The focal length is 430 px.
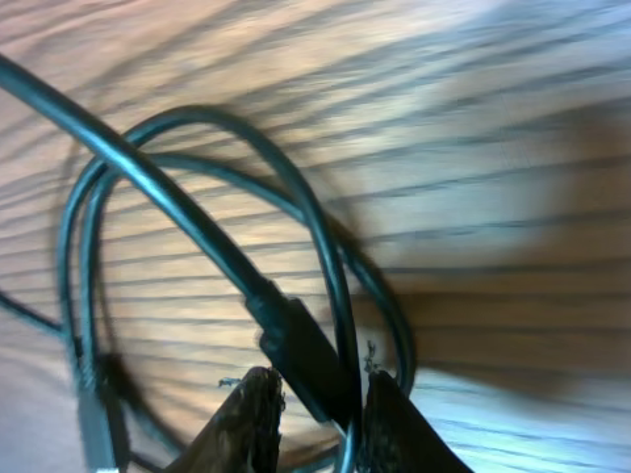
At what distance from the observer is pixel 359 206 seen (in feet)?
0.339

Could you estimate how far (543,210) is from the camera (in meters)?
0.085

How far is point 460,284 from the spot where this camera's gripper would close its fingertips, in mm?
38

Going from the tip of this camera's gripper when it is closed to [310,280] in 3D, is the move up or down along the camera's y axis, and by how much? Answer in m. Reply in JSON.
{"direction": "up", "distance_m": 0.023}

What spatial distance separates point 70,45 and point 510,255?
14.6cm

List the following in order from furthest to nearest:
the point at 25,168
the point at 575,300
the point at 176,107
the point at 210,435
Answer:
the point at 25,168 → the point at 176,107 → the point at 575,300 → the point at 210,435

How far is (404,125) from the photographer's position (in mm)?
95

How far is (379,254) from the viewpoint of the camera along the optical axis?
0.338ft

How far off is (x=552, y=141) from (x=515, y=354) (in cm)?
4.6

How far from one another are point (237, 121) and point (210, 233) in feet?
0.132

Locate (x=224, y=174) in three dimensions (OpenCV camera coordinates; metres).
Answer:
(-0.025, -0.017, 0.117)

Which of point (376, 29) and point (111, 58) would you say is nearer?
point (376, 29)

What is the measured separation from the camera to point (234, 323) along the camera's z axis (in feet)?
0.421

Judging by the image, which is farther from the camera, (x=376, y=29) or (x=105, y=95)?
(x=105, y=95)

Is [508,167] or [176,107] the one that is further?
[176,107]

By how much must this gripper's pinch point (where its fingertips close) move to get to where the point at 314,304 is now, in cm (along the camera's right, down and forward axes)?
(-0.3, -1.6, 1.9)

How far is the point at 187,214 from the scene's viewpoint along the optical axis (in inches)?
3.26

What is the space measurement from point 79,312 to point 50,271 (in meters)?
0.021

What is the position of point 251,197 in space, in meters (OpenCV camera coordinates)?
(-0.017, -0.011, 0.117)

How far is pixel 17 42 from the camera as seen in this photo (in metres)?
0.151

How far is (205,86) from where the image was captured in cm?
11.7

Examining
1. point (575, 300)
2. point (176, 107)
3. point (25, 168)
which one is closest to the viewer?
point (575, 300)

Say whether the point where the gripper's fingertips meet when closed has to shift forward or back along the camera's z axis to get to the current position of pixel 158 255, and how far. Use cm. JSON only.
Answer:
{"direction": "forward", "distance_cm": 4.3}

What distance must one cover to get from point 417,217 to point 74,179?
121mm

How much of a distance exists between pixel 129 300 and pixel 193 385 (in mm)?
37

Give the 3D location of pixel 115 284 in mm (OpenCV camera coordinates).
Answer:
(-70, 17, 151)

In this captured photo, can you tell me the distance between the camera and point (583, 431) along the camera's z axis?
0.292 feet
